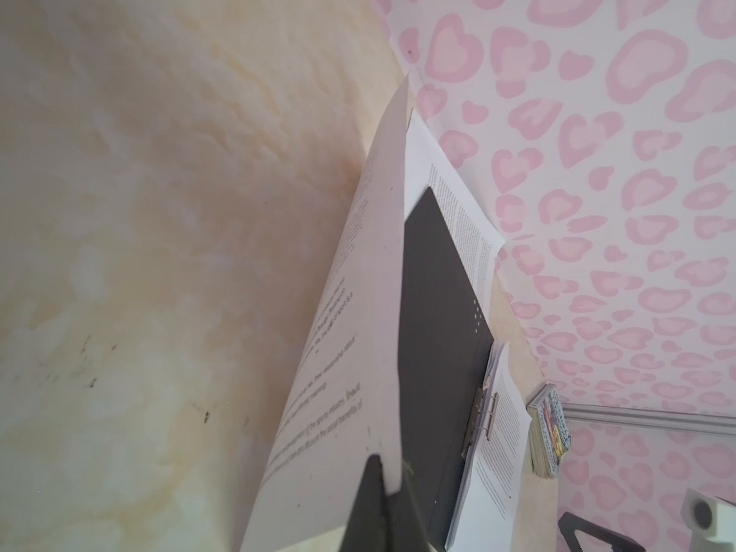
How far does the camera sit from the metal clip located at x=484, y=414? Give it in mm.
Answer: Around 460 millimeters.
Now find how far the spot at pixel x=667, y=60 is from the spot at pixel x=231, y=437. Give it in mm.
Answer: Roughly 541 millimeters in a straight line.
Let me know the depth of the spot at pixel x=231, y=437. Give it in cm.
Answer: 20.8 centimeters.
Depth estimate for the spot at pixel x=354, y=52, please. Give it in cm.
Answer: It's roughly 35.6 centimeters from the lens.
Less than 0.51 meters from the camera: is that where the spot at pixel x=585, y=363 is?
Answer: No.
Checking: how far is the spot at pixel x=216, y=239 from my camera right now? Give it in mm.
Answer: Roughly 217 millimeters.
